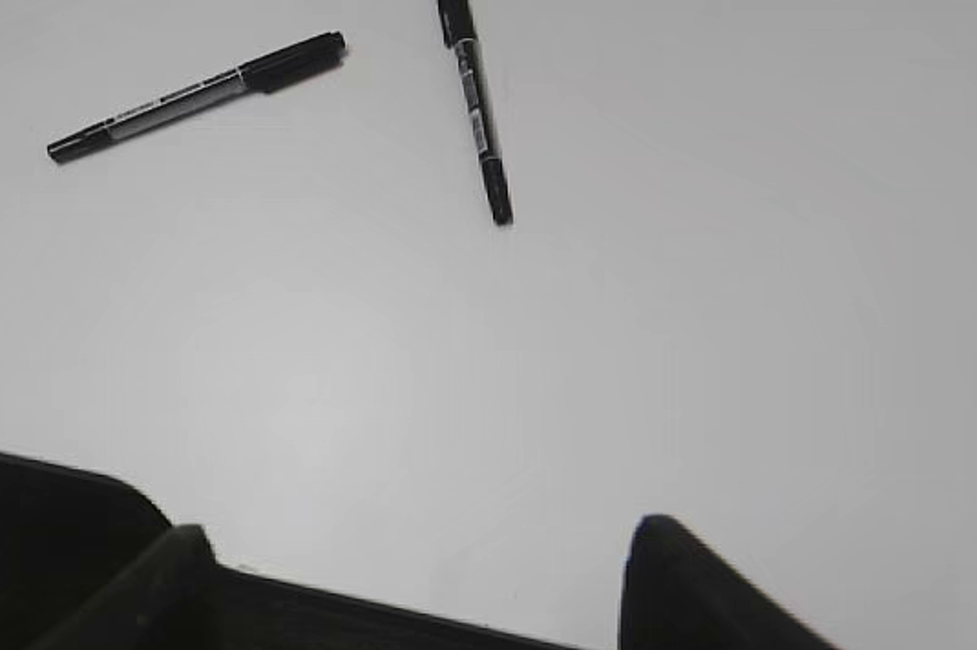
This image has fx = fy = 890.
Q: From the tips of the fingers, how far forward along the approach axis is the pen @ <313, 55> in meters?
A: Roughly 0.327 meters.
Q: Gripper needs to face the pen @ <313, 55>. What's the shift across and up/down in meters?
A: Left: 0.043 meters; up: 0.049 meters.
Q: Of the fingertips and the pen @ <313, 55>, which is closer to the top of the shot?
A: The pen @ <313, 55>.
